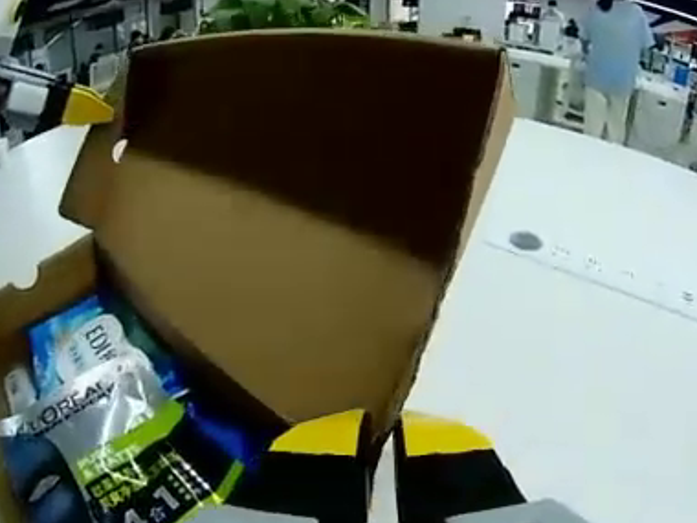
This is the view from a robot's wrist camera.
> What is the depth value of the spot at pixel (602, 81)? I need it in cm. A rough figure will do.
approx. 190 centimetres
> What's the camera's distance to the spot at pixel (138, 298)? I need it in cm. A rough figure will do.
approx. 23 centimetres
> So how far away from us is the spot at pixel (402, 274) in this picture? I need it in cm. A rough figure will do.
approx. 15 centimetres
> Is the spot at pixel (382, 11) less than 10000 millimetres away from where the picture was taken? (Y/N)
Y
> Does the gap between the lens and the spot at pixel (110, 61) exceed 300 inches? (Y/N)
N
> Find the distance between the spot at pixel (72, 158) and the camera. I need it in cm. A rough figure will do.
approx. 78 centimetres
